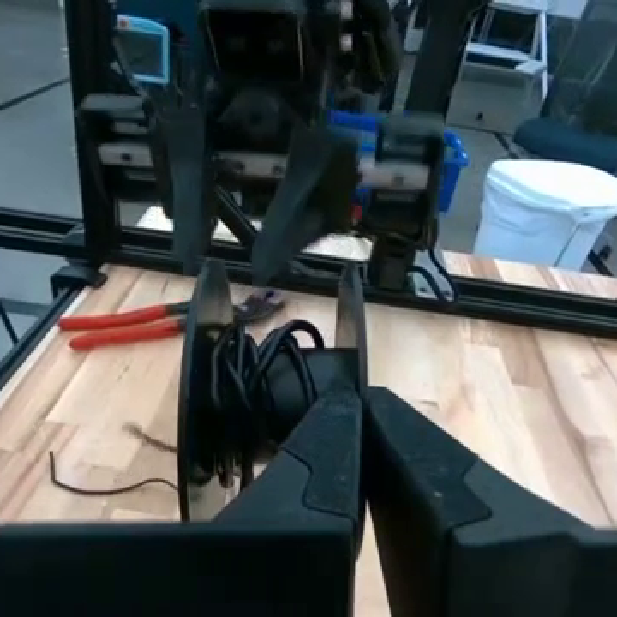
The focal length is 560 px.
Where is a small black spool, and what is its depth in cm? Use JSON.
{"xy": [256, 384], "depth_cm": 12.5}
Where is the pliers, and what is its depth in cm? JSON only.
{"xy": [156, 323], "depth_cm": 60.7}
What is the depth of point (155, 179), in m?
0.301
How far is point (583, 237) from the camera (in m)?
1.770
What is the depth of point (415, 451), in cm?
7.6
